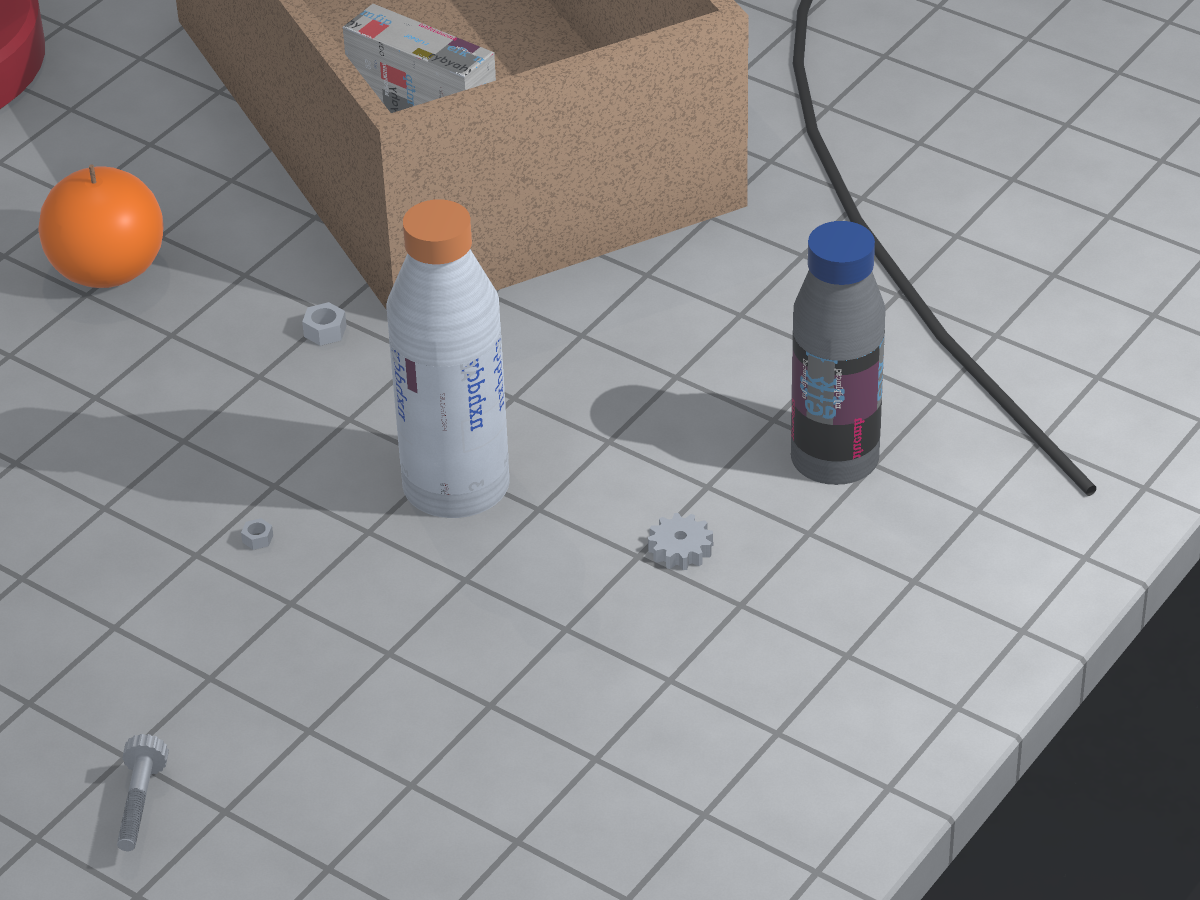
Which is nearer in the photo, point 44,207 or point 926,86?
point 44,207

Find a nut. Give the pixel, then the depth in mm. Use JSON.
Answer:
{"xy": [324, 323], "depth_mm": 1664}

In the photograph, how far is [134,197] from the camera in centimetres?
166.0

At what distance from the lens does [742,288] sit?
1676mm

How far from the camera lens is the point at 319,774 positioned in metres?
1.438

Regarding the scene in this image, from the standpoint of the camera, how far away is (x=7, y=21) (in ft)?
5.926

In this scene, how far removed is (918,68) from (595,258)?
0.238 metres

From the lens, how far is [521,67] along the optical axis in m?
1.817

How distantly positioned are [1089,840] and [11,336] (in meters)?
1.128

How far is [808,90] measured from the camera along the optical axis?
5.874 ft

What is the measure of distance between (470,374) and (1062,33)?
19.60 inches

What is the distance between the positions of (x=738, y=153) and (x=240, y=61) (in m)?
0.278

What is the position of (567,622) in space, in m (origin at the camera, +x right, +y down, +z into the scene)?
(-0.015, 0.078, 1.503)

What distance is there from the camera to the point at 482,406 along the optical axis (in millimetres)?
1517

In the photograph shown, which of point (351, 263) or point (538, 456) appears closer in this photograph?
point (538, 456)

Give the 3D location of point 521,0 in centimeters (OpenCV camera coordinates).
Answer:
(-4.4, -25.3, 186.5)

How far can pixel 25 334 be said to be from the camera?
5.458 feet

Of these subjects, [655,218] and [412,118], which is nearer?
[412,118]
